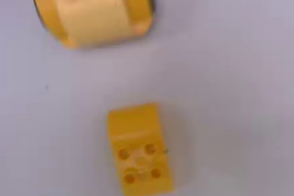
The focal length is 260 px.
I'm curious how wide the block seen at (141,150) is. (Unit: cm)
About 3.0 cm

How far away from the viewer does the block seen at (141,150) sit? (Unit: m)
About 0.152 m

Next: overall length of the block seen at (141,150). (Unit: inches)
About 2.2 in

